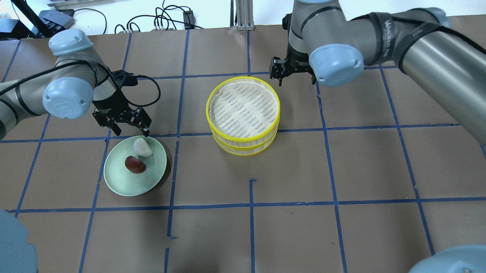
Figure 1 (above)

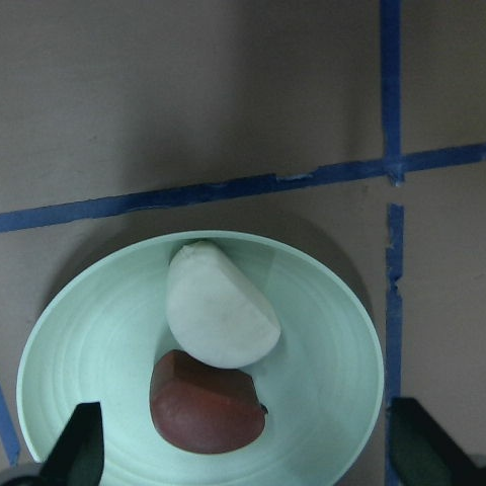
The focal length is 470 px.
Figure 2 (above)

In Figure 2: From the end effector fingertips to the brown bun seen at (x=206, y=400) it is 8.1 centimetres.
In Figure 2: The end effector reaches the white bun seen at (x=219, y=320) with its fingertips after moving 0.6 centimetres to the left, 1.5 centimetres up and 6.2 centimetres forward.
